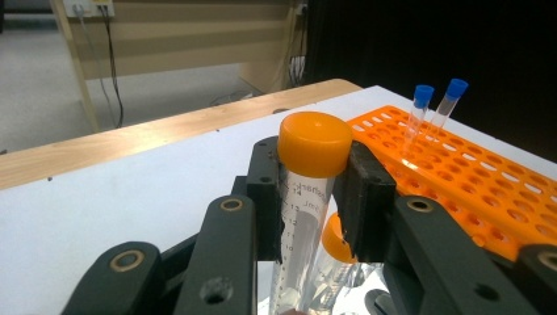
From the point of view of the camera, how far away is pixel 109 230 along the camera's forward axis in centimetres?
25.4

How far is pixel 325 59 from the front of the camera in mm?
1450

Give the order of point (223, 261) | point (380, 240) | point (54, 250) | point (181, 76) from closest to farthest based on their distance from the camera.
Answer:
1. point (223, 261)
2. point (380, 240)
3. point (54, 250)
4. point (181, 76)

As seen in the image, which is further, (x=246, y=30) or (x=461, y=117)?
(x=246, y=30)

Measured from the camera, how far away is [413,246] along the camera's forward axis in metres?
0.06

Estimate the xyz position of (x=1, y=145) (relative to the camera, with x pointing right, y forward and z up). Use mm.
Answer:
(-1356, 1391, 62)

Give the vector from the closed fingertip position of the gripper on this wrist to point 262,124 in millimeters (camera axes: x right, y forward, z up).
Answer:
(-35, 328, 54)

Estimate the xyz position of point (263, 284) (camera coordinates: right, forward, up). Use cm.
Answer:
(-1.2, 23.2, -10.3)

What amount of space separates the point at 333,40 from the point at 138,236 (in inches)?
54.24

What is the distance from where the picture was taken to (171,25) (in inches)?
54.84

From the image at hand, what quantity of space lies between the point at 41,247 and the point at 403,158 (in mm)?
353

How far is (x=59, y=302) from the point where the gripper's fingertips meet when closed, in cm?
21.3

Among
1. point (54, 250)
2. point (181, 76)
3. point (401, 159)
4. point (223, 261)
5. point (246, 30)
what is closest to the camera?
point (223, 261)

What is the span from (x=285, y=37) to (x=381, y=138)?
5.320 feet

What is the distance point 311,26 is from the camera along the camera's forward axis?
141.1 centimetres

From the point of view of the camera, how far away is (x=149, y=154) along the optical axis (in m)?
0.35

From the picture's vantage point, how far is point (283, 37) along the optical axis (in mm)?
1799

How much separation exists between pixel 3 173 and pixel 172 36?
4.221ft

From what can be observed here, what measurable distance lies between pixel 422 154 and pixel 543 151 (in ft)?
2.89

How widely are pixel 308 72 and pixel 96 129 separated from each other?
115.1cm

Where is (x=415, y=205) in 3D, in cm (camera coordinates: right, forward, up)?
(3.6, 7.3, -1.2)

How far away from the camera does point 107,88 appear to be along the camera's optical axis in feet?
4.54

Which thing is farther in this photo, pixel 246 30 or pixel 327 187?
pixel 246 30

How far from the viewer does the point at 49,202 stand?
10.68 inches

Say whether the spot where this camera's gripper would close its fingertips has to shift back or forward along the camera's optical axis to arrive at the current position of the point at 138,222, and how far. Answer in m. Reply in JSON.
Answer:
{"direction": "forward", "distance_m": 0.153}

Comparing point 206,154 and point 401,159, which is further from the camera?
point 206,154

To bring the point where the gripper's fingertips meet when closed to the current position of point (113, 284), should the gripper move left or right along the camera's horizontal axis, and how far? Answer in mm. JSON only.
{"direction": "left", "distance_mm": 41}
